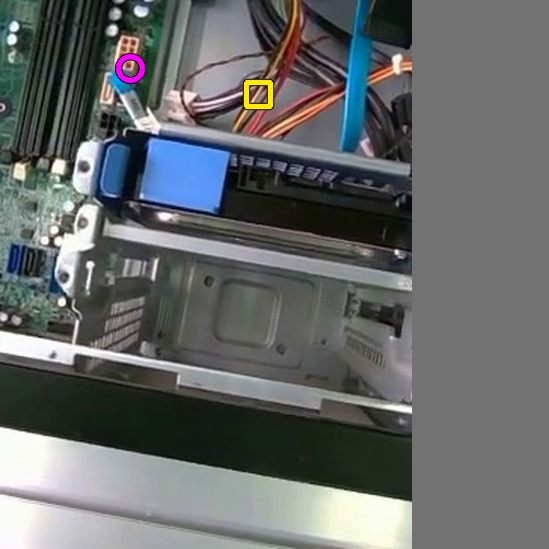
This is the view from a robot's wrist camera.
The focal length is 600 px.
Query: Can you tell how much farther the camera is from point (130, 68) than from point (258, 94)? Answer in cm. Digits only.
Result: 4.6
